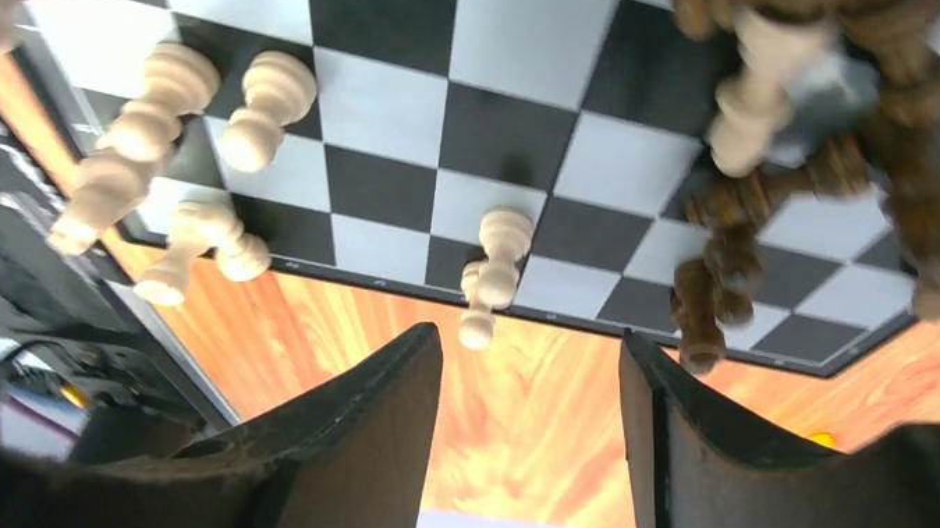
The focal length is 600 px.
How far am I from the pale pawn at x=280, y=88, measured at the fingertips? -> It's 8.2cm.
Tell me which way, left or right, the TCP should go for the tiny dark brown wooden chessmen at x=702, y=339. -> Hmm, right.
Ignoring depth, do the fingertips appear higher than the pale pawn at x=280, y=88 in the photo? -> No.
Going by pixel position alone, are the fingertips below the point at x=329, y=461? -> No.
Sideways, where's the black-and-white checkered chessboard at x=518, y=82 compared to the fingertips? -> About 0.2cm left.
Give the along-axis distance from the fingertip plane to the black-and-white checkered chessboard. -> 4.2cm or so.
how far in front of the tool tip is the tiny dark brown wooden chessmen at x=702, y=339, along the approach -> Around 1.6cm to go.
